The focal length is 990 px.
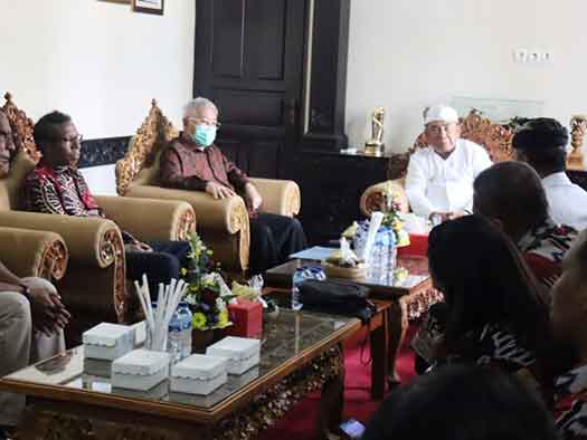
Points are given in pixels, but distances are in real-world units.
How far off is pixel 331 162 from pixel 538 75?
151 centimetres

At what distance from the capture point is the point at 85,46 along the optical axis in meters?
5.60

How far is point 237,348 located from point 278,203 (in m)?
3.10

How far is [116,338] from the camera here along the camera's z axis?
9.08 ft

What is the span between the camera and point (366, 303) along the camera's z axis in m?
3.71

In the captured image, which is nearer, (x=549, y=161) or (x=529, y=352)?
(x=529, y=352)

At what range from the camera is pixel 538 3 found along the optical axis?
6.51 metres

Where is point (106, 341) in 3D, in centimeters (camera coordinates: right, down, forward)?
(-52, 34, 278)

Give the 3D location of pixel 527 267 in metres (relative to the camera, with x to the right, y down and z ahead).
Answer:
(0.50, 0.10, 2.10)

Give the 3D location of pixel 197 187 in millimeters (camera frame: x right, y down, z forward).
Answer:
(-526, -181, 5418)

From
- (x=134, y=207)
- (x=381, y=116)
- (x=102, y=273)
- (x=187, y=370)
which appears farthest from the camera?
(x=381, y=116)

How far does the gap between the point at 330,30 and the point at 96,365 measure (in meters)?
4.52

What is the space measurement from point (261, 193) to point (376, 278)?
5.78 feet

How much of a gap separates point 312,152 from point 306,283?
325cm

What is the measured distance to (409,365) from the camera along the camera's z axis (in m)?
4.64

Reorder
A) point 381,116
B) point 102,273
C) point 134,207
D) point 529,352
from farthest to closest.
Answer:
point 381,116 → point 134,207 → point 102,273 → point 529,352

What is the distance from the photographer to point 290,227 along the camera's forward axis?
568 centimetres

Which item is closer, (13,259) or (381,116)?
(13,259)

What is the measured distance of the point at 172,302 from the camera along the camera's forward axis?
2807 millimetres

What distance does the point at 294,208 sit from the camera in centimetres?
595

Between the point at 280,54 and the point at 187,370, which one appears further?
the point at 280,54

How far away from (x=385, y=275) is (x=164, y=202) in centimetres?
127

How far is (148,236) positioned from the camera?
493 centimetres
